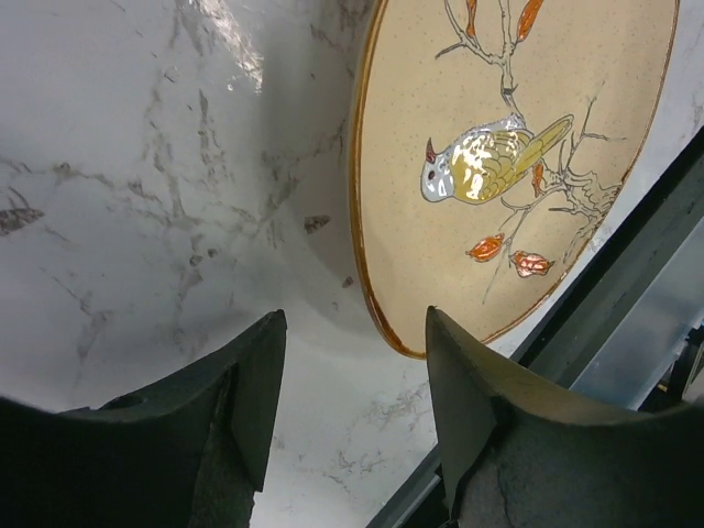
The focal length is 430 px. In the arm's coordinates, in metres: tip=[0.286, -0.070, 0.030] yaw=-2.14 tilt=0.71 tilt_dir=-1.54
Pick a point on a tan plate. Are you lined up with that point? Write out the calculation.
Tan plate: at (534, 94)
Where the gripper would land if lowered straight down: (316, 287)
Error right in the picture ≈ 0.107 m
Error up in the picture ≈ 0.063 m
Picture right, in the arm's axes = (cos(yaw), sin(yaw)) = (cos(-2.14), sin(-2.14)) = (-0.539, -0.842)
Picture up, in the arm's axes = (-sin(yaw), cos(yaw)) = (0.842, -0.539)
Move = error right × picture right + error up × picture up = 0.107 × (-0.539, -0.842) + 0.063 × (0.842, -0.539) = (-0.005, -0.124) m
Goal = tip + move = (0.286, -0.070) + (-0.005, -0.124) = (0.281, -0.194) m
Length of the move = √((-0.005)² + (-0.124)²) = 0.124 m
Lined up (within 0.02 m)? 0.124 ≥ 0.02, so no
